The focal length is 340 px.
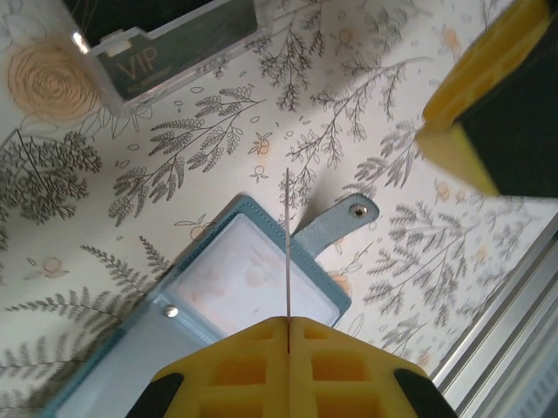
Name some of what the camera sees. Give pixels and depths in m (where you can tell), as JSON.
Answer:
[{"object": "dark VIP card", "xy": [131, 70], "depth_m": 0.162}, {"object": "clear plastic case", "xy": [187, 39]}, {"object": "card holder", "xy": [336, 228], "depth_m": 0.211}, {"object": "thin credit card", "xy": [287, 245]}]

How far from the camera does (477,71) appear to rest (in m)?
0.140

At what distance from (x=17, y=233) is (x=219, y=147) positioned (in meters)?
0.110

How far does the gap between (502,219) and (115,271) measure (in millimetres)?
296

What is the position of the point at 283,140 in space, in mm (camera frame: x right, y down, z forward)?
(1, -43, 212)

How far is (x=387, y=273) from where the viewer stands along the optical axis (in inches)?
9.61

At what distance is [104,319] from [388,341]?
0.620 feet

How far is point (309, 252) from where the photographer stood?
8.62 inches

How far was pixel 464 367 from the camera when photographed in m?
0.274

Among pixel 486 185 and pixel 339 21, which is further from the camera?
pixel 339 21

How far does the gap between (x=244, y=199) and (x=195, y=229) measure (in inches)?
1.29

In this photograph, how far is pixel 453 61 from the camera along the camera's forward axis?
260mm

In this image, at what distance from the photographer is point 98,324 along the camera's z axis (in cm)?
17.8

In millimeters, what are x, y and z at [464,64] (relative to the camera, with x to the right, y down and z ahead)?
(79, -63, 147)

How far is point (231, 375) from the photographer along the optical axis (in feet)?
0.237

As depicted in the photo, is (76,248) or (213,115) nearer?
(76,248)

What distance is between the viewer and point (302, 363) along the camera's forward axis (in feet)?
0.217

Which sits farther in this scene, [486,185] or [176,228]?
[176,228]
